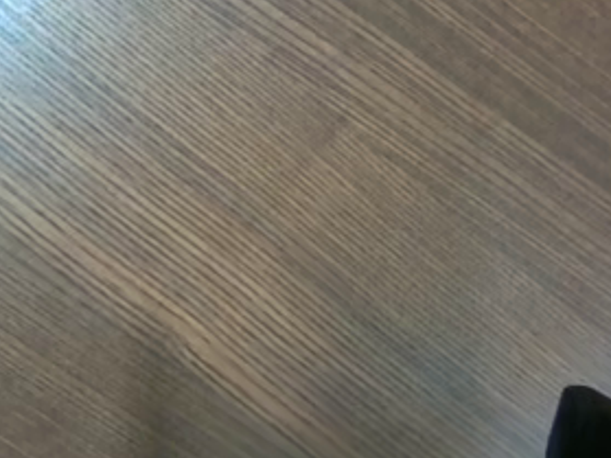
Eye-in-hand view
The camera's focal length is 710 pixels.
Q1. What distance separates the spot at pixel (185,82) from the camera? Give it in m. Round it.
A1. 0.24 m

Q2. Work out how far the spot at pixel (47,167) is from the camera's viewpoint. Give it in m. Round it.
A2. 0.23 m

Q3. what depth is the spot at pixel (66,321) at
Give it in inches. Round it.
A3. 9 in

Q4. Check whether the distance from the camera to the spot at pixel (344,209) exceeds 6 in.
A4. yep

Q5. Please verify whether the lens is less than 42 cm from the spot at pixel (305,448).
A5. yep

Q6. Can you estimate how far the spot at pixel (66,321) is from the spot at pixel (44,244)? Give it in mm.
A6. 28 mm

